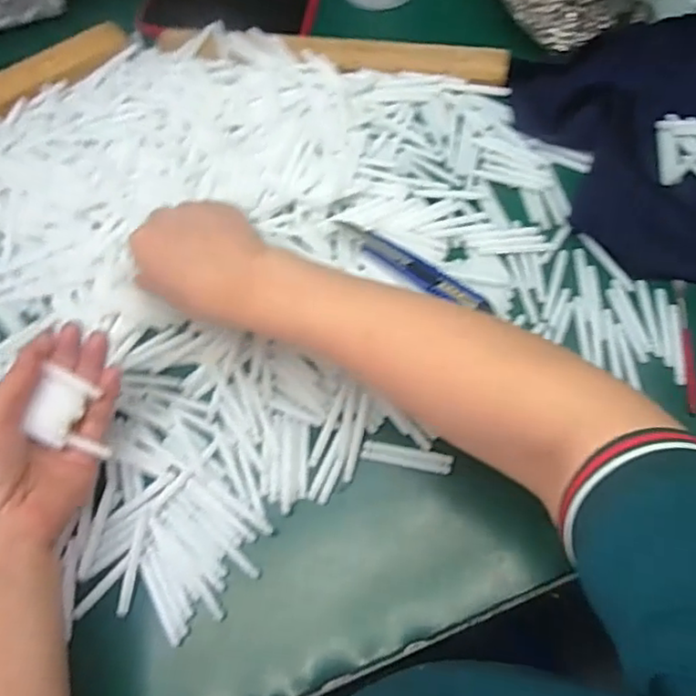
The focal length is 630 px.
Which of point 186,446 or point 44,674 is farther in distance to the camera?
point 186,446

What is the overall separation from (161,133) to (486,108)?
0.27 m

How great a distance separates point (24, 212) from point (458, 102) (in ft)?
1.20

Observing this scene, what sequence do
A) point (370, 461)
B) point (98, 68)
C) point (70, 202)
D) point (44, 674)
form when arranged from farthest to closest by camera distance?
point (98, 68) > point (70, 202) > point (370, 461) > point (44, 674)

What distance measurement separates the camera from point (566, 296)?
17.68 inches

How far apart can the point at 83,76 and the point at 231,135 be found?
0.527 ft

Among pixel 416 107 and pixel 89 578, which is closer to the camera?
pixel 89 578

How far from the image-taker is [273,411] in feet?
1.45

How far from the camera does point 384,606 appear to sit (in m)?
0.39

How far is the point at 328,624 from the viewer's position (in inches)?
15.42

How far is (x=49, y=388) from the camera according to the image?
1.268 feet

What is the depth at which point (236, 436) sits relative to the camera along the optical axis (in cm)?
43.6

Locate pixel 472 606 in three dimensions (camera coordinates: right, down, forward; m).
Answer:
(0.075, 0.154, 0.383)

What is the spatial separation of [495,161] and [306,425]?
262mm

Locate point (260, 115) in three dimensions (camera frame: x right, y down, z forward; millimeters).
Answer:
(-72, -196, 531)

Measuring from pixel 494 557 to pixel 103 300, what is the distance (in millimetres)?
329

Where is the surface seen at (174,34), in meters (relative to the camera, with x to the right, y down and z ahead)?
(-0.159, -0.290, 0.586)

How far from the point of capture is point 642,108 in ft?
1.63

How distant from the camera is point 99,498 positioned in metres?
0.43

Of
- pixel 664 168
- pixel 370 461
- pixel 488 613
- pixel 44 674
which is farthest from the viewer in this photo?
pixel 664 168

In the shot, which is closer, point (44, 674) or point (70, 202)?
point (44, 674)

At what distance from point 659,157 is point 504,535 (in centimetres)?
31.8

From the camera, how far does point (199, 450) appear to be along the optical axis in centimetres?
43.1
